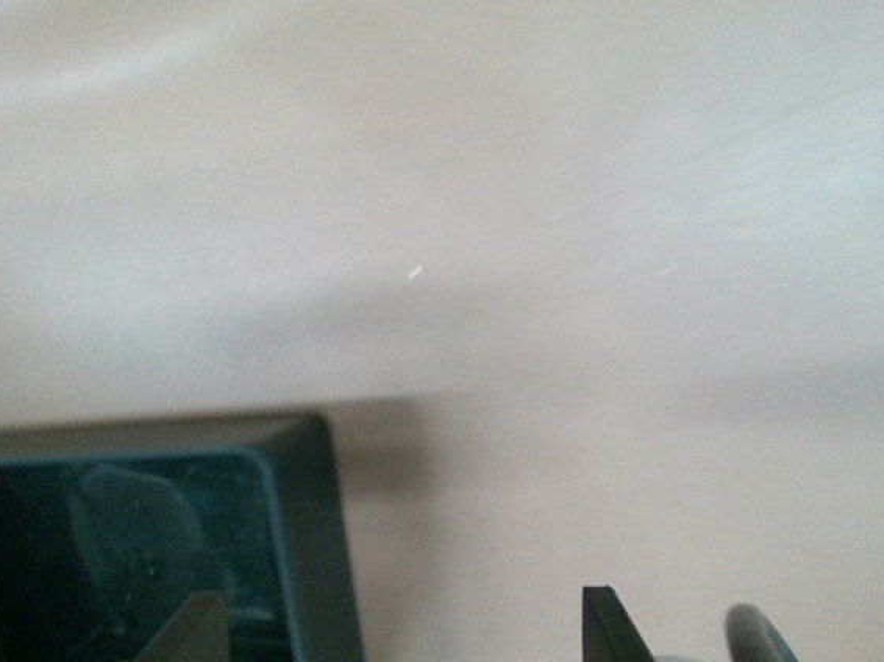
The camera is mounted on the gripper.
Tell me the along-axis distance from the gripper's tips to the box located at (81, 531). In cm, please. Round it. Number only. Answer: 25
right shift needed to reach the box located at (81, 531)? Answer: no
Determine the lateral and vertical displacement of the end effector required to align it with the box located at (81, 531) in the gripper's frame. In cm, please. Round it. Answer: left by 24, down by 8
